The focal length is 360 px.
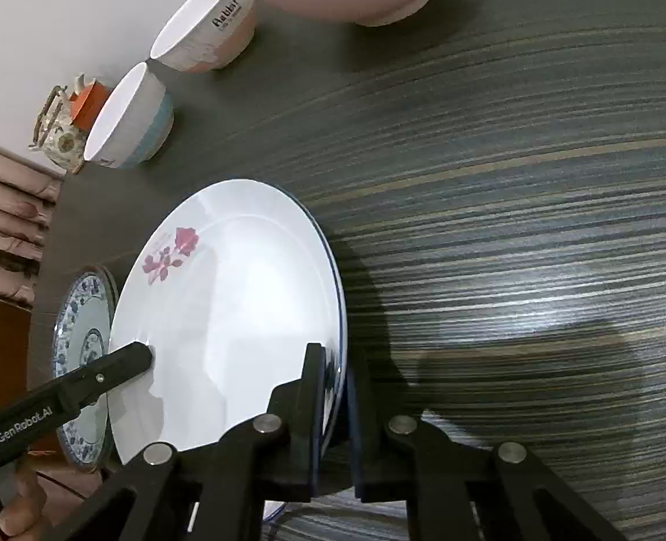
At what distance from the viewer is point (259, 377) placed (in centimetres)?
15.0

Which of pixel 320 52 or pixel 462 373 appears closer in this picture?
pixel 462 373

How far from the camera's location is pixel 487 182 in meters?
0.128

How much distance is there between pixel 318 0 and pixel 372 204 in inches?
4.47

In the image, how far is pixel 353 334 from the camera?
0.469 feet

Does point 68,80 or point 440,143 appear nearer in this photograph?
point 440,143

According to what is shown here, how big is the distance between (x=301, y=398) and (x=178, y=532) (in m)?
0.047

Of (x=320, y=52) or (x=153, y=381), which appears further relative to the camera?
(x=320, y=52)

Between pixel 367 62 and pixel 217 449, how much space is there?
200mm

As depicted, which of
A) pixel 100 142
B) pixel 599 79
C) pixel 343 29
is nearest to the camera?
pixel 599 79

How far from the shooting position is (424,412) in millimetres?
120

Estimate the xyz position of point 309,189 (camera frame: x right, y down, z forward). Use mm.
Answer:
(-12, -41, 177)

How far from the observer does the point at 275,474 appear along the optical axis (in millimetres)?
64

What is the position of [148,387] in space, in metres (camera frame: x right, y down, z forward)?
(-0.107, 0.069, 0.180)

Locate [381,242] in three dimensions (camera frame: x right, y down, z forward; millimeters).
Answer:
(20, -12, 147)

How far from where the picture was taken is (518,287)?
0.369 ft

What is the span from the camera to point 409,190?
146mm

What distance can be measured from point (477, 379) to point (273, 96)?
8.19 inches

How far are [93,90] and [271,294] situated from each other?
479 millimetres

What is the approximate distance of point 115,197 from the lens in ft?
1.082

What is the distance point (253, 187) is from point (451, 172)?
8.5 cm

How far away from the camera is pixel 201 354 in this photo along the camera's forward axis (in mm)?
169

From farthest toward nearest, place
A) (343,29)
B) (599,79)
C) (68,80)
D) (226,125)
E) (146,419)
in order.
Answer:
1. (68,80)
2. (226,125)
3. (343,29)
4. (146,419)
5. (599,79)
